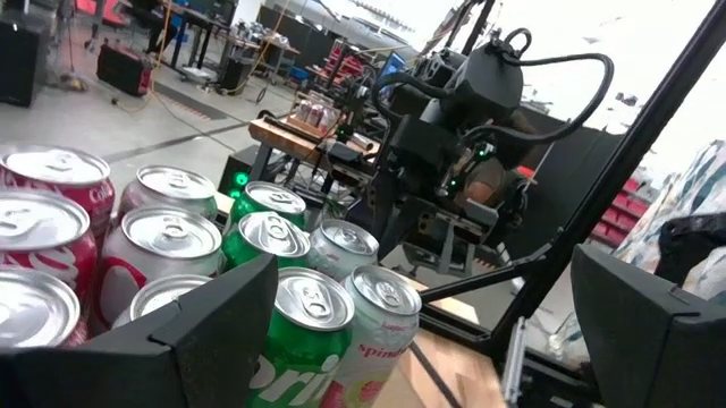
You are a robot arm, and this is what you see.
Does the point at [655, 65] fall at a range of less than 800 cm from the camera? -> yes
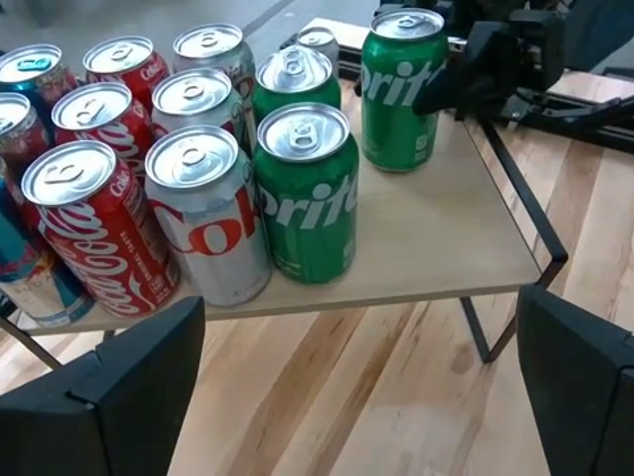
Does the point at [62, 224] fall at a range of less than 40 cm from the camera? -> yes
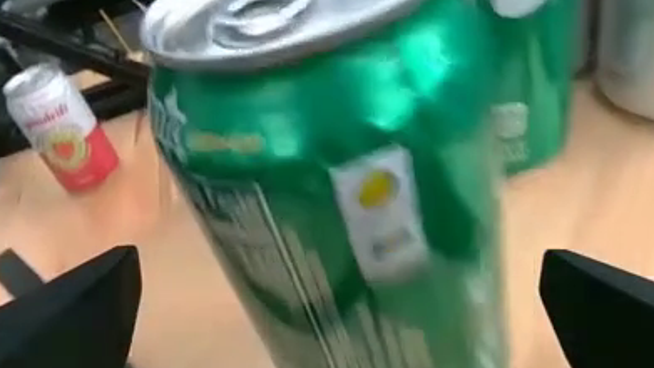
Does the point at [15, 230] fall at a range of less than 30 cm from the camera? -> no
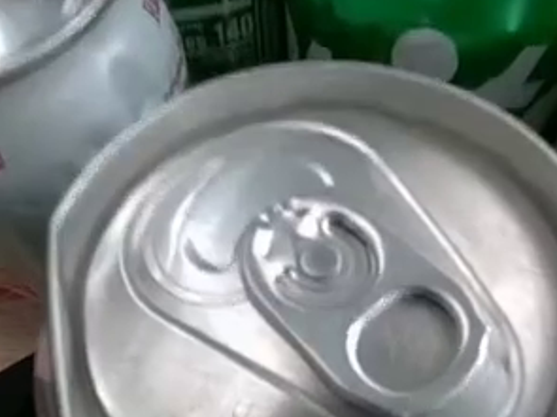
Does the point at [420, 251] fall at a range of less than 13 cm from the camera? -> yes
